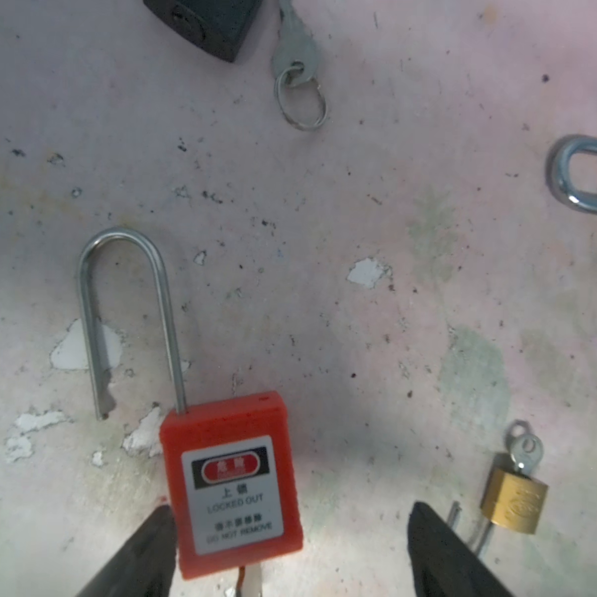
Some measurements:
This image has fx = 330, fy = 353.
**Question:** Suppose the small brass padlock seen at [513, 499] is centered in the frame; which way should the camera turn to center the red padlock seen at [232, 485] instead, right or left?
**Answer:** Left

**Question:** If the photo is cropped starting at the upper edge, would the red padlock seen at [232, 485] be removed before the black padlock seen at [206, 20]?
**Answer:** No

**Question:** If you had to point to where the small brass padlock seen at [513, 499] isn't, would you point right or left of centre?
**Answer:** Left

